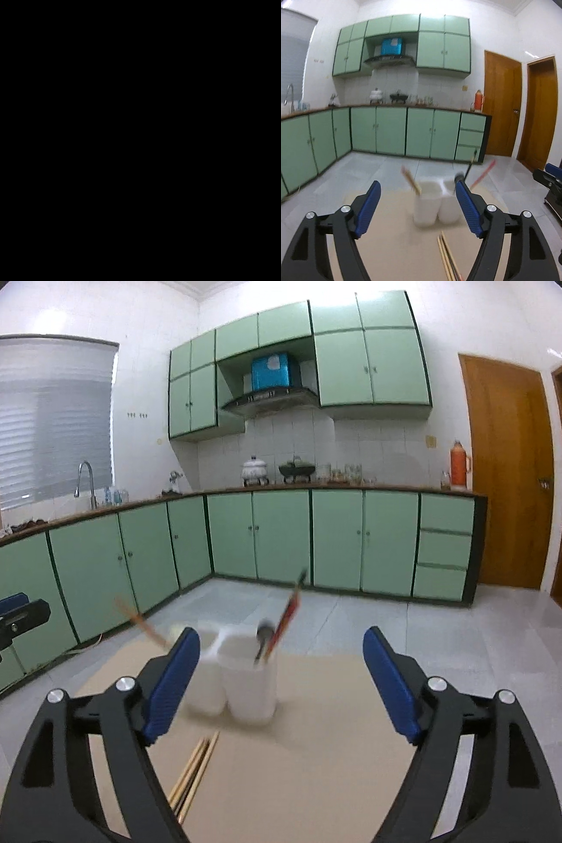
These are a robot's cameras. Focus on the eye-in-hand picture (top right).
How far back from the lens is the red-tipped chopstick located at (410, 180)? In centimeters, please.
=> 25.4 cm.
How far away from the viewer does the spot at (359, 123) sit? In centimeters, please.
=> 191.0 cm.
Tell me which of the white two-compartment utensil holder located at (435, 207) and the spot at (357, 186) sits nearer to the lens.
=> The white two-compartment utensil holder located at (435, 207).
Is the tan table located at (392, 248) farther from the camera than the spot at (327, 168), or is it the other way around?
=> The spot at (327, 168).
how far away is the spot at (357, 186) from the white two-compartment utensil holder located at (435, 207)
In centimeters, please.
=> 117.8 cm.
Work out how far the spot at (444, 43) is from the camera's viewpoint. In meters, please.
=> 1.549 m.
